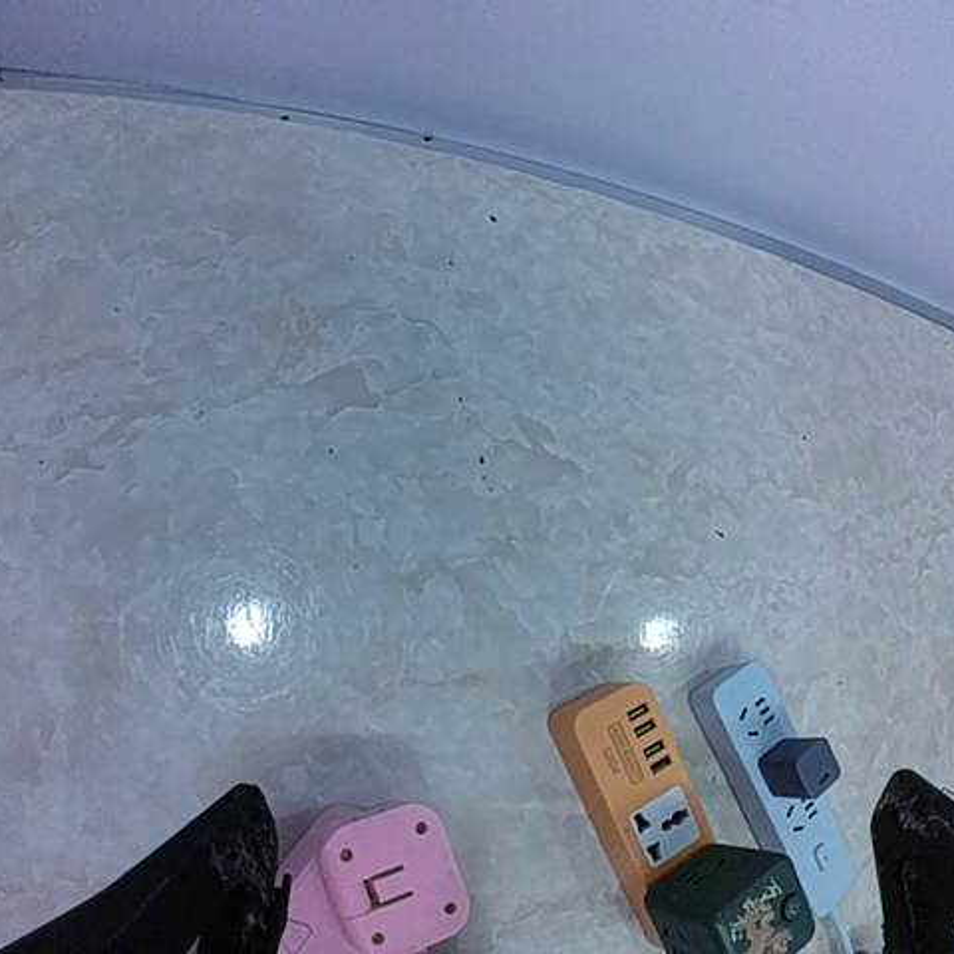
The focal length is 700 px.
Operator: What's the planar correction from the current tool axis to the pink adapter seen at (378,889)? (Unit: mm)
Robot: left: 78 mm, then down: 176 mm
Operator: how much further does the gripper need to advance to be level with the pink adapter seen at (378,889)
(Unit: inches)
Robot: 3.5 in
